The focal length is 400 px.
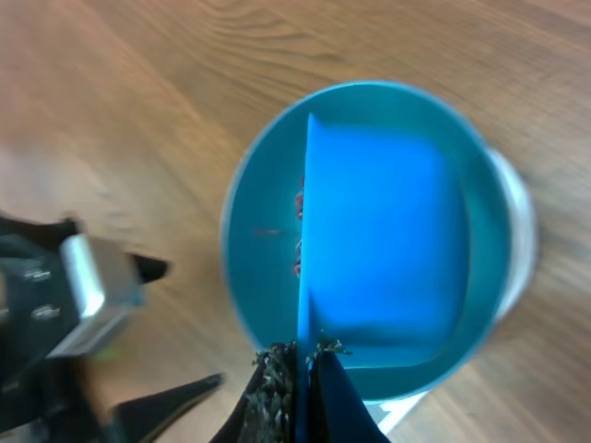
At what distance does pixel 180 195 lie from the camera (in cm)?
43.7

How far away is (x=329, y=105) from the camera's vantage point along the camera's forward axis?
0.230 metres

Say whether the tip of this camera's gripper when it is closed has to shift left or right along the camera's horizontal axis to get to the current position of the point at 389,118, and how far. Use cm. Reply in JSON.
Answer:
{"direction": "right", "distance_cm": 5.2}

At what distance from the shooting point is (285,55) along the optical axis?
371mm

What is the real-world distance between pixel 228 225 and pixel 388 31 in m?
0.203

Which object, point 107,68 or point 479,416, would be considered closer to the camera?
point 479,416

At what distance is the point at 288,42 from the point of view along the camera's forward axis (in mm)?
371

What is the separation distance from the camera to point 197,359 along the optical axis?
404mm

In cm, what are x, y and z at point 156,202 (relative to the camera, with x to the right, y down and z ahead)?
(-15.6, -2.2, 45.7)

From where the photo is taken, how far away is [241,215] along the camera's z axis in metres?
0.262

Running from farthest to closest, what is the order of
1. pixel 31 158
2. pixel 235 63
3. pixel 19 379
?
pixel 31 158 > pixel 235 63 > pixel 19 379

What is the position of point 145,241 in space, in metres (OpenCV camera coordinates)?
(-0.170, 0.023, 0.463)

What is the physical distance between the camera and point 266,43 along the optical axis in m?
0.385

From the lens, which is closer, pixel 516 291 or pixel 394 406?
pixel 516 291

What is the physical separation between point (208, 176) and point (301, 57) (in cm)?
14.9

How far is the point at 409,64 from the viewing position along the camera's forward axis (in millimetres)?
304

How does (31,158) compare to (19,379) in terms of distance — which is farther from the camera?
(31,158)

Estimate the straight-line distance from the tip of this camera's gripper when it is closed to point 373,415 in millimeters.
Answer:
215

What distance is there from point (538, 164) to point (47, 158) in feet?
2.103

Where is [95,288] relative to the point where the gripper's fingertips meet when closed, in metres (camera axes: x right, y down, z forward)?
(-0.086, -0.007, 0.073)

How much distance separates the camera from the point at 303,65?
1.180 feet

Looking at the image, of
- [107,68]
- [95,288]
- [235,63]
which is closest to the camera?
[95,288]

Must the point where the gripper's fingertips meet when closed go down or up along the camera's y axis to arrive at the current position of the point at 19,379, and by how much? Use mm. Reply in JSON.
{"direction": "down", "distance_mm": 42}

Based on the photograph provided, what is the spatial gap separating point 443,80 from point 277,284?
7.53 inches

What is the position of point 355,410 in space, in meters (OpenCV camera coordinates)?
(0.009, 0.030, 0.062)

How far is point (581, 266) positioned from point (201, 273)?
1.057 ft

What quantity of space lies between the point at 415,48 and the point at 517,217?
156 millimetres
